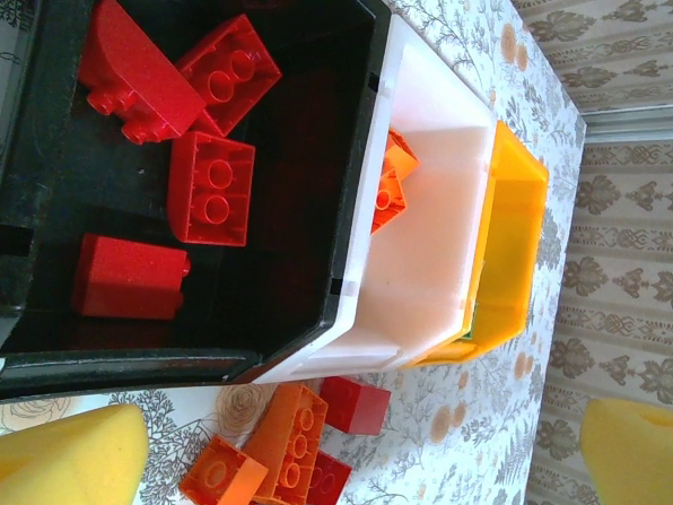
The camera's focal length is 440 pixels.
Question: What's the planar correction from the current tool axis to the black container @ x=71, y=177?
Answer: 0.114 metres to the left and 0.026 metres up.

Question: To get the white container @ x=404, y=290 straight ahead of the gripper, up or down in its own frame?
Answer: Down.

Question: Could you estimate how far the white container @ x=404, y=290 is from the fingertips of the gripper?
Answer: 0.209 metres.

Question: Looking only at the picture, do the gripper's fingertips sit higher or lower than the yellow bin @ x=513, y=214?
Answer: Lower.

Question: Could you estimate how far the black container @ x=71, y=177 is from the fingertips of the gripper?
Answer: 0.154 metres.

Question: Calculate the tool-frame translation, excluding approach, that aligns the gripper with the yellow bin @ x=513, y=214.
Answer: 0.134 metres to the right and 0.058 metres down.

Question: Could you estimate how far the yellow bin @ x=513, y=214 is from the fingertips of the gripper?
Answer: 0.326 metres.

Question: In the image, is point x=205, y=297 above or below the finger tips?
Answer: Above.

